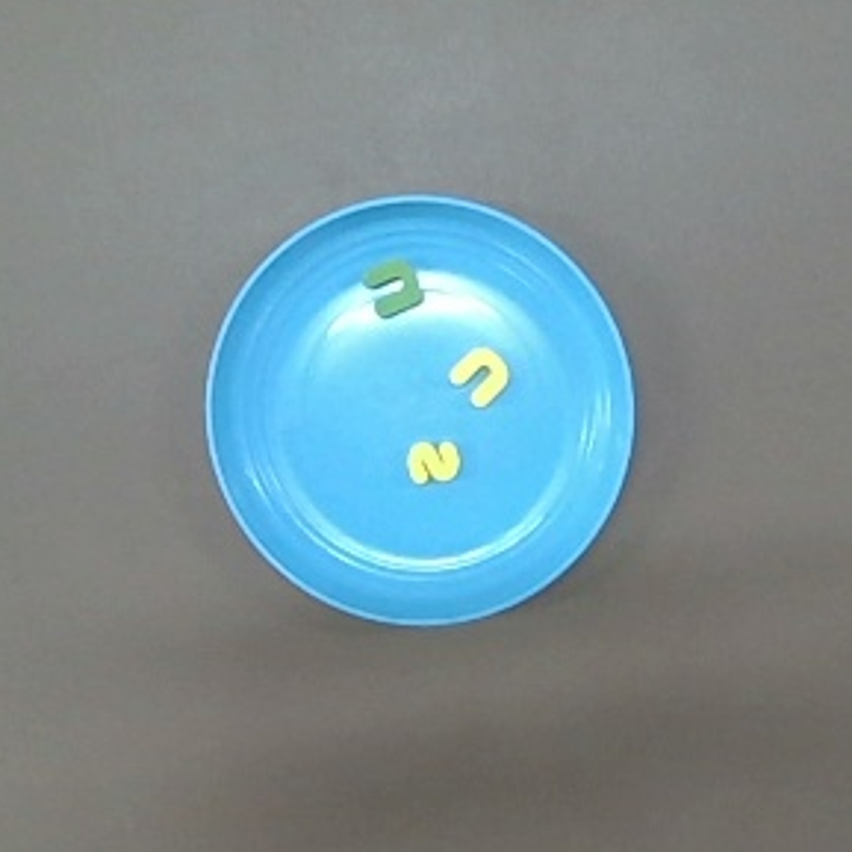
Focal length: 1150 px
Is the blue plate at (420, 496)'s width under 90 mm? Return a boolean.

False

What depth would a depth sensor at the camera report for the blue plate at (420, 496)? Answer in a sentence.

That's 552 mm.

